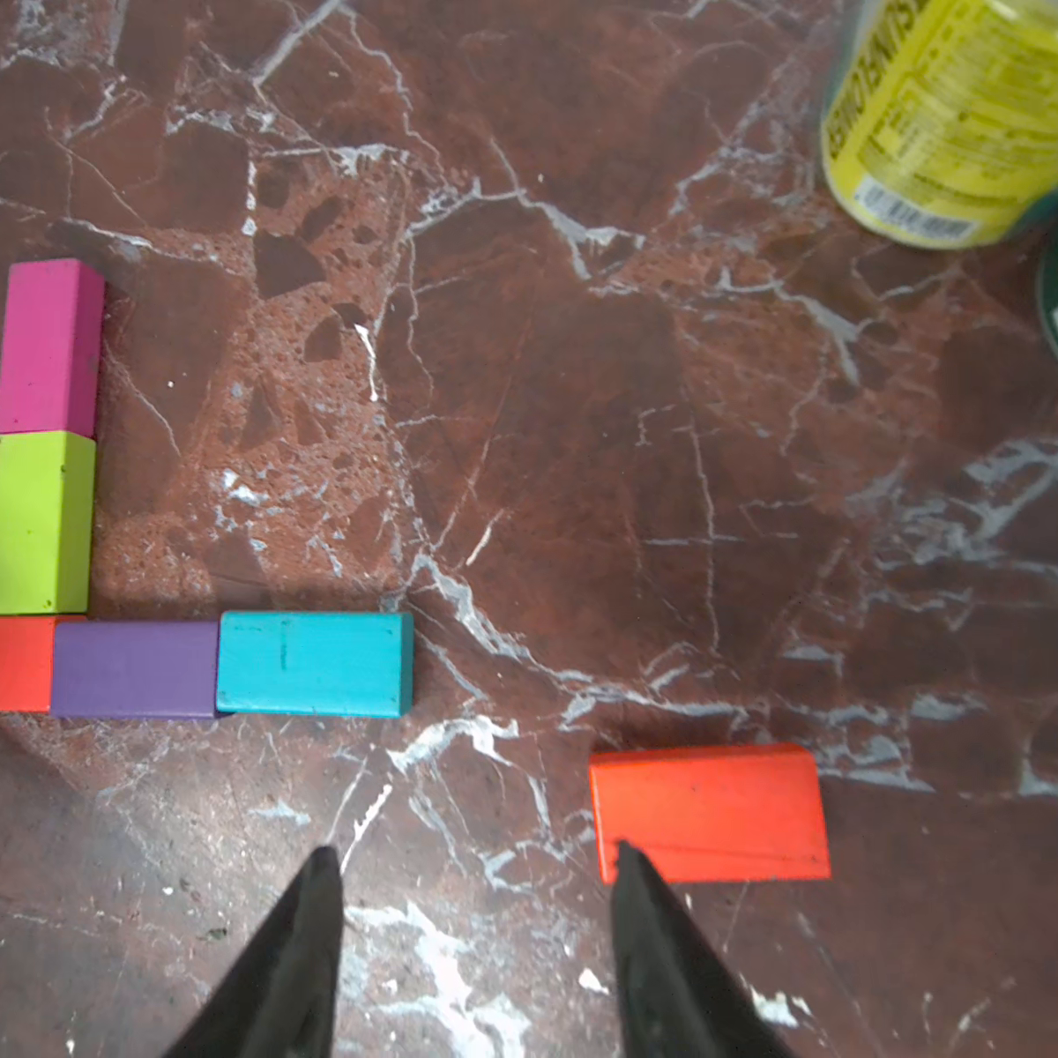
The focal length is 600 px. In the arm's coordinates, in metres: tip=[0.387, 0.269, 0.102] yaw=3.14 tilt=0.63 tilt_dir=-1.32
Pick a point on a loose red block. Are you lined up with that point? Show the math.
Loose red block: pixel (709, 809)
Where the gripper would land if lowered straight down: (529, 752)
Gap right in the image ≈ 0.050 m
Gap up in the image ≈ -0.010 m
Image right, in the arm's axes = (cos(yaw), sin(yaw)) = (cos(3.14), sin(3.14)) = (-1.000, 0.002)
Image up, in the arm's axes = (-sin(yaw), cos(yaw)) = (-0.002, -1.000)
Move = gap right * image right + gap up * image up = 0.050 * (-1.000, 0.002) + (-0.010) * (-0.002, -1.000) = (-0.050, 0.010) m
New position = tip + move = (0.387, 0.269) + (-0.050, 0.010) = (0.337, 0.279) m
Distance to move = sqrt((-0.050)^2 + 0.010^2) = 0.051 m
Lined up (within 0.02 m)? 0.051 >= 0.02, so no
